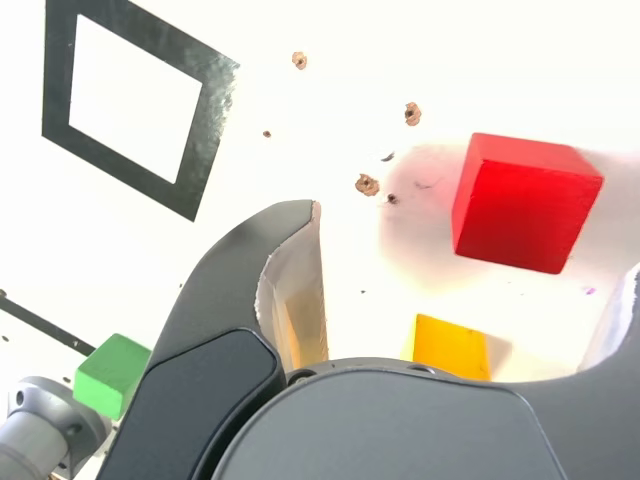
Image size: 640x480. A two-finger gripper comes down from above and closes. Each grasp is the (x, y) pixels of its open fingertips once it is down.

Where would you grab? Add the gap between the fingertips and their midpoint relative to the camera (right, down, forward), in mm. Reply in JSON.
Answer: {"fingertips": [[481, 271], [527, 81]], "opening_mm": 86, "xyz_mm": [79, -23, 167]}

